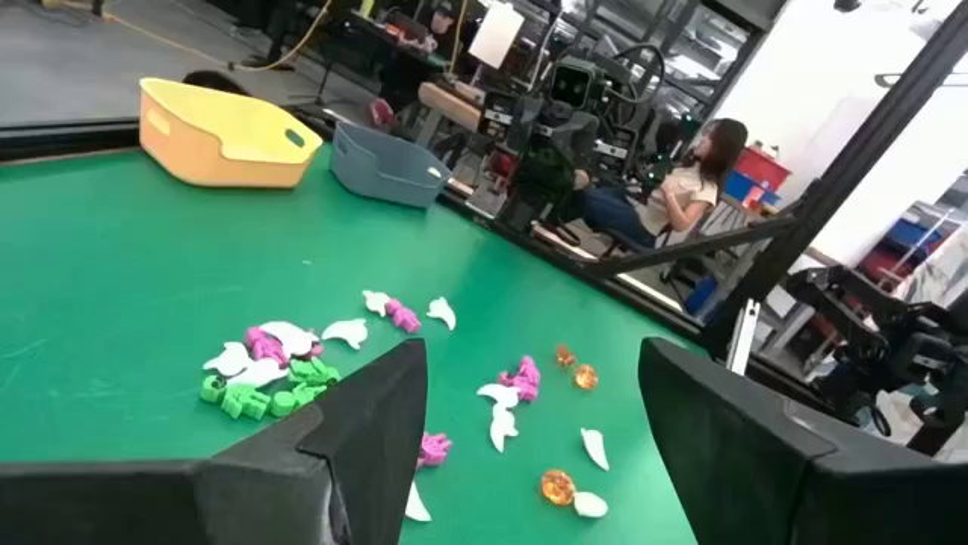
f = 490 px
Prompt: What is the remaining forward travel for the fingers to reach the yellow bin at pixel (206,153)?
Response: 0.349 metres

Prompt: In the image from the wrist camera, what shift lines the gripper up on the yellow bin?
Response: left: 0.264 metres and up: 0.011 metres

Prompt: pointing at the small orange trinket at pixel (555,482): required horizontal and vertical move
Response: right: 0.036 metres and down: 0.193 metres

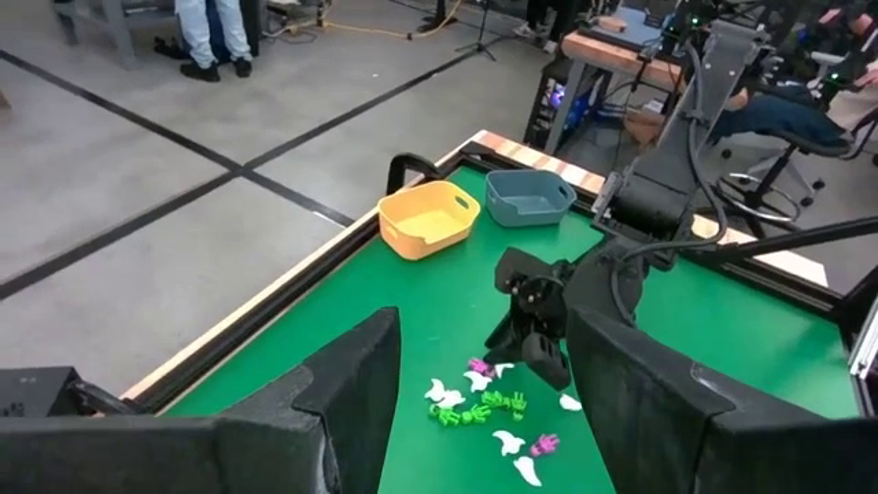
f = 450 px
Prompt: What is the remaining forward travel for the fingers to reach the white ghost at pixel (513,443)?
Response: 0.298 metres

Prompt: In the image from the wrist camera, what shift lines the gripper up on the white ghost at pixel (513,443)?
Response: right: 0.068 metres and down: 0.317 metres

